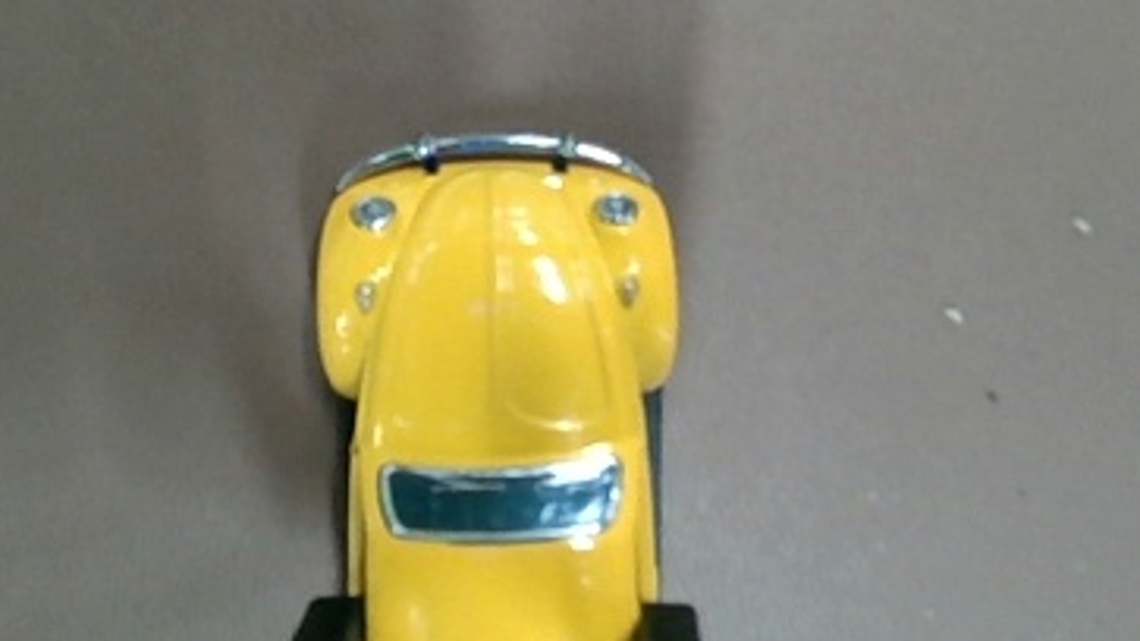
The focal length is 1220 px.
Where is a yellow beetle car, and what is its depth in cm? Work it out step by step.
Location: (494, 271)
Edges: (350, 509), (654, 509)
Apparent size = 654 - 350 = 304 px
True size ≈ 3.8 cm
Distance = focal length × true size / apparent size = 1220 × 3.8 / 304 = 15.2 cm
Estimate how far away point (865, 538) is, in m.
0.183
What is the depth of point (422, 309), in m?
0.148
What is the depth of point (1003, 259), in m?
0.176
